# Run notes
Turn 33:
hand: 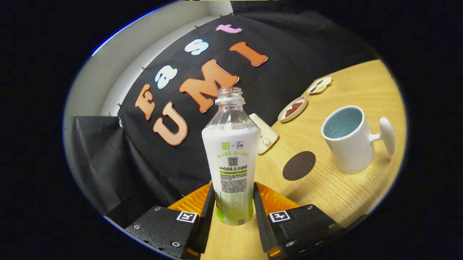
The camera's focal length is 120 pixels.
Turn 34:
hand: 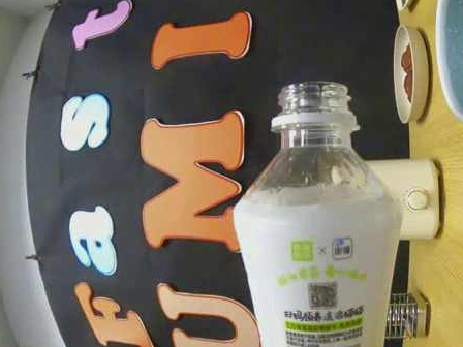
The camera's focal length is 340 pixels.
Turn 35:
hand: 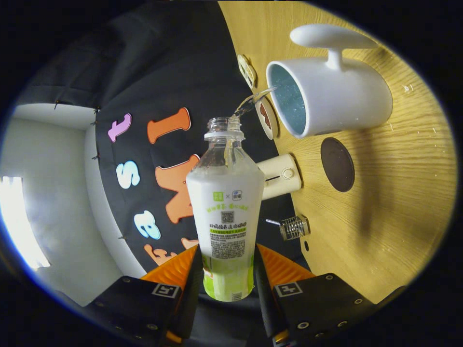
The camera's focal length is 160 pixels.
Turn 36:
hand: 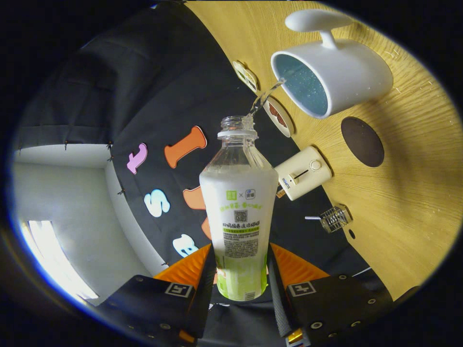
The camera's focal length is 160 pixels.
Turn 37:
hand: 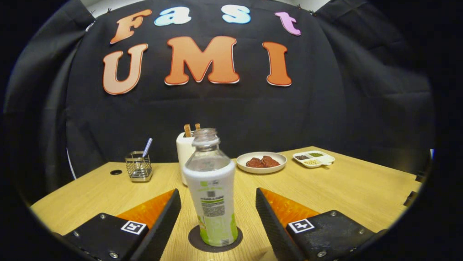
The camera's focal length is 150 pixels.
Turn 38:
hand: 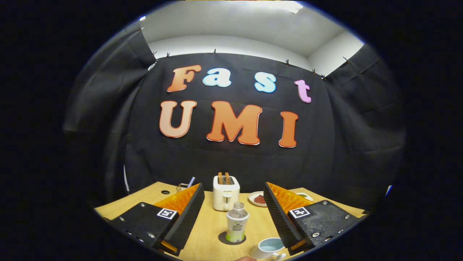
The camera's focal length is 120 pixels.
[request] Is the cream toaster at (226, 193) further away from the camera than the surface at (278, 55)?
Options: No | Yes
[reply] No
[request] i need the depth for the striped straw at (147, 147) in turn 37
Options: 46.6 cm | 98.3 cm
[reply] 46.6 cm
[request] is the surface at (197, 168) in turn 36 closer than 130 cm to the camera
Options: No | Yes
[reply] Yes
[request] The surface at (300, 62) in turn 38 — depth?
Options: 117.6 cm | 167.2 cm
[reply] 167.2 cm
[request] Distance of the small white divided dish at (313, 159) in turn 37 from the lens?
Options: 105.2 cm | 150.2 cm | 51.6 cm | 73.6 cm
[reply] 51.6 cm
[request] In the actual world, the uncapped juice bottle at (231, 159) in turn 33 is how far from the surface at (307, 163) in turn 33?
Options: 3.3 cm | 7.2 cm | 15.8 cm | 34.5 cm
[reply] 15.8 cm
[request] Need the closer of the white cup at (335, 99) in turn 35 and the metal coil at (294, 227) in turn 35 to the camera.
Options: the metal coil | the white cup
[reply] the white cup
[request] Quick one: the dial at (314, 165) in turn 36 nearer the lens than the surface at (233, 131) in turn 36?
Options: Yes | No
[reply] No
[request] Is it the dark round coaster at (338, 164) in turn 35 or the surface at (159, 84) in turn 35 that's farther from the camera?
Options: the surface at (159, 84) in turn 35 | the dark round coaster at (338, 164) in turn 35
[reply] the surface at (159, 84) in turn 35
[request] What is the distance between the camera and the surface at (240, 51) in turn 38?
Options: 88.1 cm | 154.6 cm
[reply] 154.6 cm
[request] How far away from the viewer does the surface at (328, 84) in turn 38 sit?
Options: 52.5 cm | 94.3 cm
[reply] 94.3 cm
